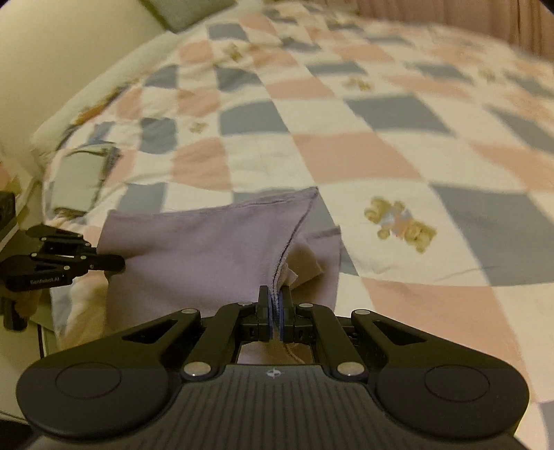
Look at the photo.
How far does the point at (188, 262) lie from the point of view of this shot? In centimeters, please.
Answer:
19.7 cm
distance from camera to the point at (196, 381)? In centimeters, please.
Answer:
4.9 cm
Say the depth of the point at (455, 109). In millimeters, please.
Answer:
327 mm
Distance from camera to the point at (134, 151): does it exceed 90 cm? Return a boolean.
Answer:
false
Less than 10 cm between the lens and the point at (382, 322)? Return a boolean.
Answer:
true
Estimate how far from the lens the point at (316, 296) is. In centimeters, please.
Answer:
23.5 cm
